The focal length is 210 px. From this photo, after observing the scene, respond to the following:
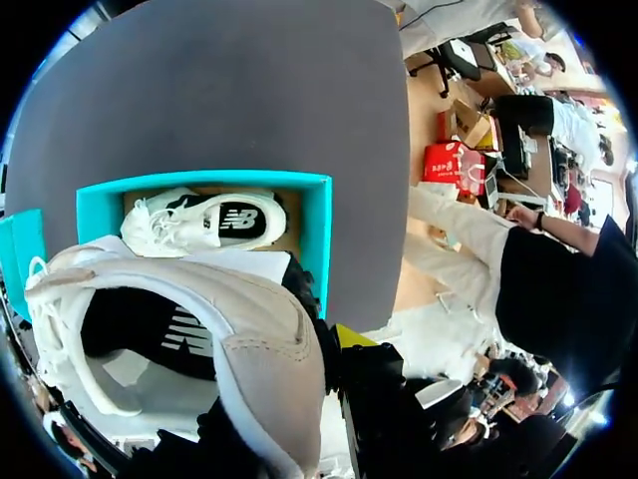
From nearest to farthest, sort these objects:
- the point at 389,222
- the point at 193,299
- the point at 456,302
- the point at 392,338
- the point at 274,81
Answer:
1. the point at 193,299
2. the point at 274,81
3. the point at 389,222
4. the point at 392,338
5. the point at 456,302

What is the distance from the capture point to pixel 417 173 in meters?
1.268

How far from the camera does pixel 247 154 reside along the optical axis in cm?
32.7

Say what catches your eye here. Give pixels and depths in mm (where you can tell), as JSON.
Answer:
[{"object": "teal shoebox", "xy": [319, 239], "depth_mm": 268}, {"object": "dark insole", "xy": [150, 334]}, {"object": "beige shoe", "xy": [214, 344]}, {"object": "grey counter", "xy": [249, 90], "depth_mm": 297}]

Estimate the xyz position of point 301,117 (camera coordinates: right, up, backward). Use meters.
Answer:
(-0.029, 0.233, -0.336)

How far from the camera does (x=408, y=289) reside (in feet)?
4.850

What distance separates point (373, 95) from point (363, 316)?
0.501 m

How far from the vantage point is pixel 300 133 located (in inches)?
13.47

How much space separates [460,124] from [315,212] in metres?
1.479

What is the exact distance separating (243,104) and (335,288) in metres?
0.404

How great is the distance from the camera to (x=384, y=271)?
45.4cm

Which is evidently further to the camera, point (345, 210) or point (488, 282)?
point (488, 282)

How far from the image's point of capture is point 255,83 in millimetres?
296

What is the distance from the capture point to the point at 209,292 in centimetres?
6.7

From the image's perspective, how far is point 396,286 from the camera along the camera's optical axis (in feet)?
1.559

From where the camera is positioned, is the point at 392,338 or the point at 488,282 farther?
the point at 392,338

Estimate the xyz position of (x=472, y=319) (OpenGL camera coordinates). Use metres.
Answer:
(1.865, -0.907, -1.917)

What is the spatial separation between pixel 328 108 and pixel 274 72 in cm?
13.2
